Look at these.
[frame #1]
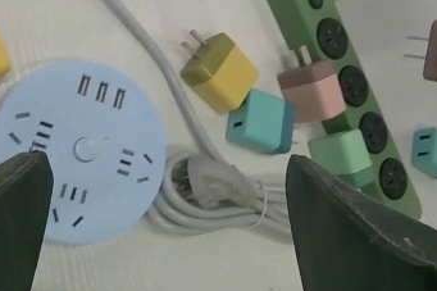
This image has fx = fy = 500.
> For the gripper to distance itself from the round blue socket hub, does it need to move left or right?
right
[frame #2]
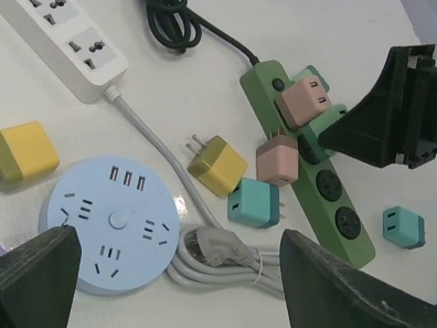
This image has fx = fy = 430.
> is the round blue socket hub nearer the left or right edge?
left
